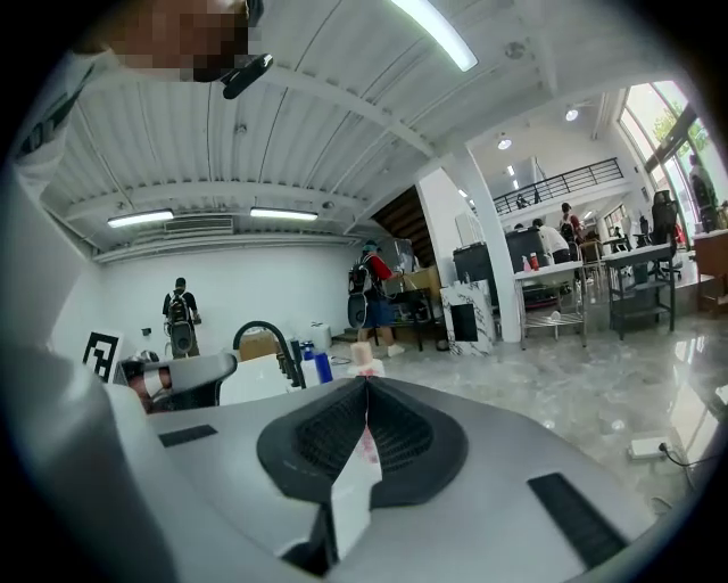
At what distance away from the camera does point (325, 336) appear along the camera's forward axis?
3.685 m

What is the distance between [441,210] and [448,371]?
285.7cm

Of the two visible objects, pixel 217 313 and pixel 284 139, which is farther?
pixel 217 313

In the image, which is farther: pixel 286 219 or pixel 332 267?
pixel 332 267

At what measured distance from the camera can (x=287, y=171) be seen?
2.163m

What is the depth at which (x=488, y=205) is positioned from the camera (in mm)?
1745

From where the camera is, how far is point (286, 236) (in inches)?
141.07

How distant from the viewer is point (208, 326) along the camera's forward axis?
9.196 ft

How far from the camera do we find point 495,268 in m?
1.802

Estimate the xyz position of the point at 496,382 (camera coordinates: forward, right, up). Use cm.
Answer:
(112.9, 110.3, -75.8)

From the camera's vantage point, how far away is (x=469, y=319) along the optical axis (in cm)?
173.9

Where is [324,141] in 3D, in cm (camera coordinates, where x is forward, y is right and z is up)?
(179.7, -52.6, 196.7)

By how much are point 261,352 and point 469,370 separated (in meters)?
3.177

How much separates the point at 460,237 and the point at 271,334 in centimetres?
429.2

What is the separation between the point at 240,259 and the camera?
3.379 metres

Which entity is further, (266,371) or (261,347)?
(261,347)

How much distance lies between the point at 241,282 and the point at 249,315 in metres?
0.761

